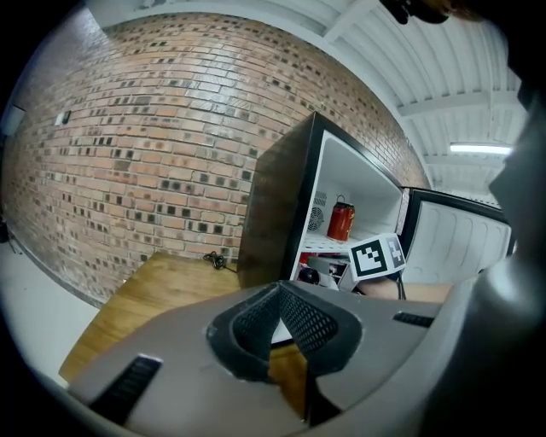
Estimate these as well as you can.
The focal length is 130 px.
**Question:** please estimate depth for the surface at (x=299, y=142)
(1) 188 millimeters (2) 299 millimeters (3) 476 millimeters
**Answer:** 1

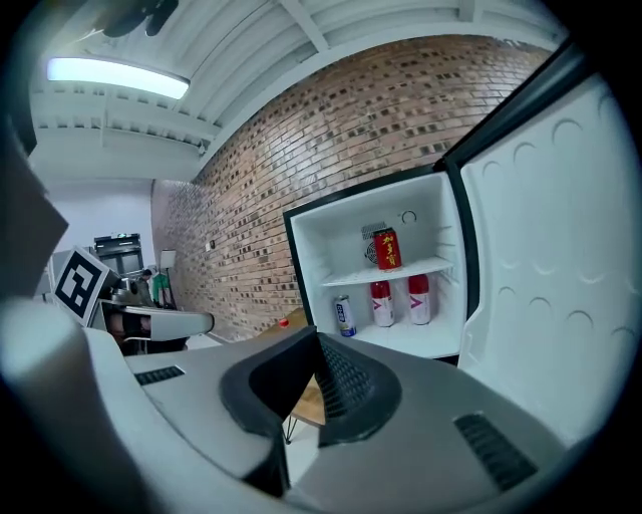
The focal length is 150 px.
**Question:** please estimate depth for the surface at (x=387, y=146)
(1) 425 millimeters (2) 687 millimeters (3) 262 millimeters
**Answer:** 2

